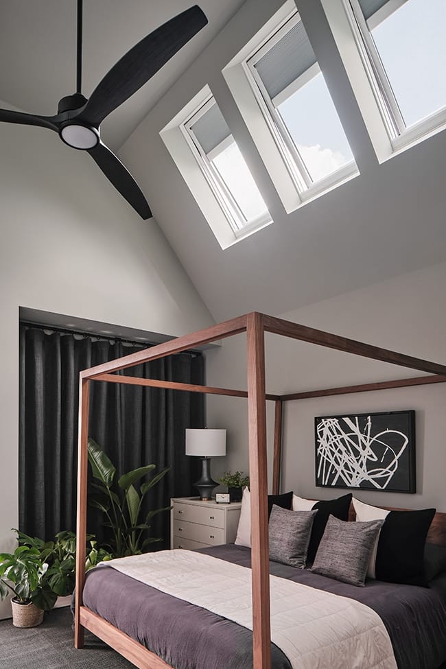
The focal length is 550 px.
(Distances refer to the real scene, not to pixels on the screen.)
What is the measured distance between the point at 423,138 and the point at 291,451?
2.73 m

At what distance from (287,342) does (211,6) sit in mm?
2705

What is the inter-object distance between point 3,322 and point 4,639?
2164 mm

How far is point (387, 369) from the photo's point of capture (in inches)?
164

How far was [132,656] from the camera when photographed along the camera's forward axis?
2783mm

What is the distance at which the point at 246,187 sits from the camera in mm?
4922

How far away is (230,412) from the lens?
554 cm

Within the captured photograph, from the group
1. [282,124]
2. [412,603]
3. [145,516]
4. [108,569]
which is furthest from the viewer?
[145,516]

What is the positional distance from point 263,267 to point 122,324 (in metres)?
1.35

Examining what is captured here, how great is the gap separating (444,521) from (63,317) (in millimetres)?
3227

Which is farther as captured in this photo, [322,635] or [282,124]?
[282,124]

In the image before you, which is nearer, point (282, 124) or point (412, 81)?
point (412, 81)

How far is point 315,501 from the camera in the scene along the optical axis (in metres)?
4.17

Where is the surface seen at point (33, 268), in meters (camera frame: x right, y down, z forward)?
(-1.51, -0.53, 4.39)

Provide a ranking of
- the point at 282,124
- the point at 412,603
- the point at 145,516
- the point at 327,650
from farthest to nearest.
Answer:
the point at 145,516
the point at 282,124
the point at 412,603
the point at 327,650

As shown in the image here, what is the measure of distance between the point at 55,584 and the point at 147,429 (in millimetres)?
1808

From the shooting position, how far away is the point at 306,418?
474cm

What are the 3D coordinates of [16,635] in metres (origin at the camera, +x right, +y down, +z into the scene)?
(-1.36, 1.97, 3.61)

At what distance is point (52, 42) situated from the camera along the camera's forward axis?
12.3 feet

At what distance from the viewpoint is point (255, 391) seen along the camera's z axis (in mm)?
2139

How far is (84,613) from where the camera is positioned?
3.34 metres

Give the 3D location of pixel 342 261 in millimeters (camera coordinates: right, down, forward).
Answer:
(947, -580, 4352)

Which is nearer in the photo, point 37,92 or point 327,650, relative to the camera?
point 327,650
